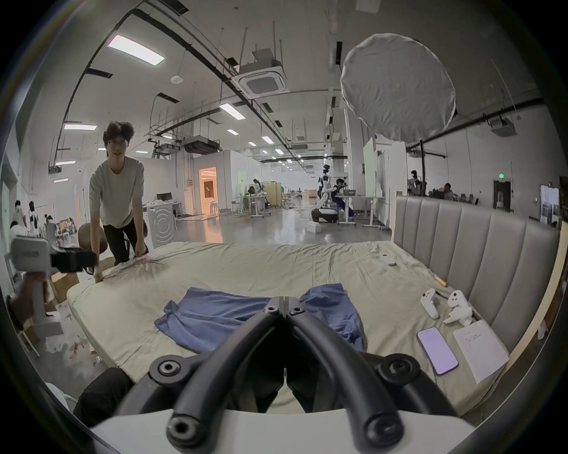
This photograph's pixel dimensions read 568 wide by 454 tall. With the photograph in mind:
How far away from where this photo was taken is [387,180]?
307.4cm

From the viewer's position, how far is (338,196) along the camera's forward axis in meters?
4.15

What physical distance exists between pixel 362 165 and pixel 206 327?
6.26m

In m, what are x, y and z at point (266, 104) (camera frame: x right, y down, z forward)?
(-0.827, -5.585, 6.310)

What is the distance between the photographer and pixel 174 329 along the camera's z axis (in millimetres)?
390

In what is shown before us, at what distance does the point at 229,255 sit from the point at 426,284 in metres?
1.10

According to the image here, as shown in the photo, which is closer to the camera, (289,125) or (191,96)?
(191,96)

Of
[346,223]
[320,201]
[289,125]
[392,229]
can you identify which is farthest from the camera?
[289,125]

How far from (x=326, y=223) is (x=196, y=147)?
246.31 inches

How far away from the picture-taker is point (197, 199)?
24.351 feet

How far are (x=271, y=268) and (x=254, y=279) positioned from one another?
0.452ft

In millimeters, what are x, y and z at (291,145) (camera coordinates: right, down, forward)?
(352, -4118, 7793)

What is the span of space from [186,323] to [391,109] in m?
1.62

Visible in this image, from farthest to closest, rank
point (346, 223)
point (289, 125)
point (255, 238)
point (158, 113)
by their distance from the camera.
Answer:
point (289, 125), point (158, 113), point (346, 223), point (255, 238)

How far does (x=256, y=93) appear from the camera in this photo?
3.03m

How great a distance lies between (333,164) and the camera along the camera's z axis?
23.394ft

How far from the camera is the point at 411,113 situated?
74.0cm

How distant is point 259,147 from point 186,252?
25.772 ft

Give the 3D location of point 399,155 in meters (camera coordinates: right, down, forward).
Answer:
(1.976, -1.227, 2.264)

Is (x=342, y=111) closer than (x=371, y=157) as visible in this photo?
No

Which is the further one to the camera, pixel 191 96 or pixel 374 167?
pixel 191 96

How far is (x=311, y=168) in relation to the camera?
7.46 m

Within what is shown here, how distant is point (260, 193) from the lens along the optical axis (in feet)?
22.39
